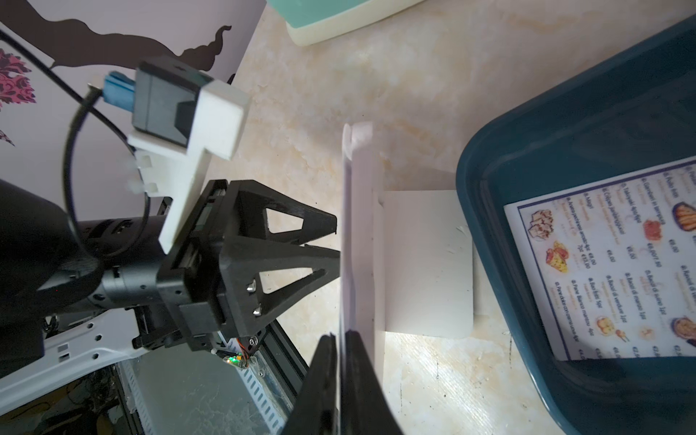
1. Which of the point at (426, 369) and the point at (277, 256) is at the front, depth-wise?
point at (277, 256)
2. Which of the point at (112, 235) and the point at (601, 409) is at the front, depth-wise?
point at (112, 235)
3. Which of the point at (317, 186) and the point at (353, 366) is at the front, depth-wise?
point at (353, 366)
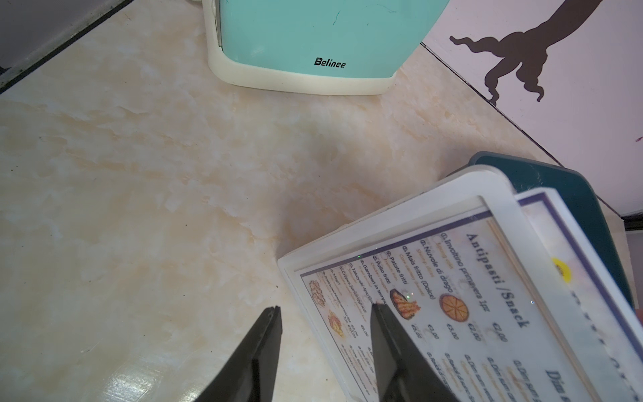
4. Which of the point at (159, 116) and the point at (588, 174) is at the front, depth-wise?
point at (159, 116)
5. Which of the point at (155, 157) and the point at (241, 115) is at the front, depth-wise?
point at (155, 157)
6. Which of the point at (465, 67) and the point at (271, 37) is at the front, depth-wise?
point at (271, 37)
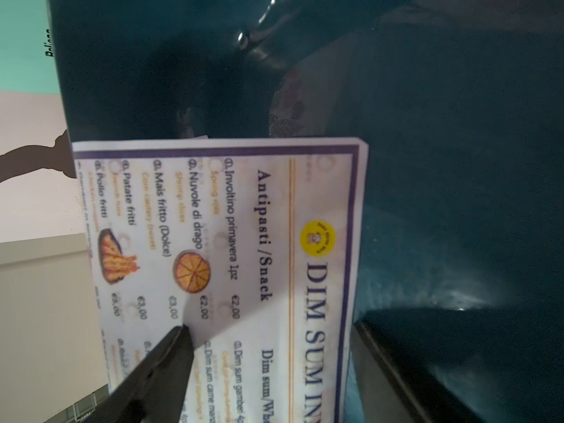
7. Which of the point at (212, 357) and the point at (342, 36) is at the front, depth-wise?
point at (342, 36)
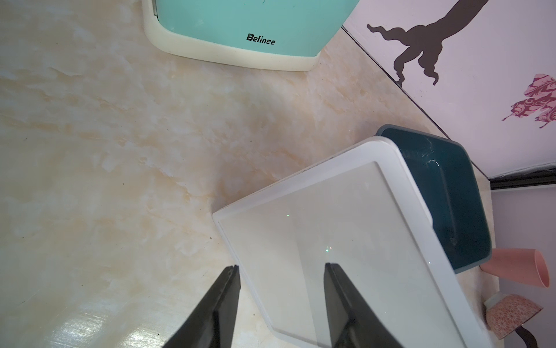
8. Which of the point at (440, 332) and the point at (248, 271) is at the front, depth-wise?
point at (440, 332)
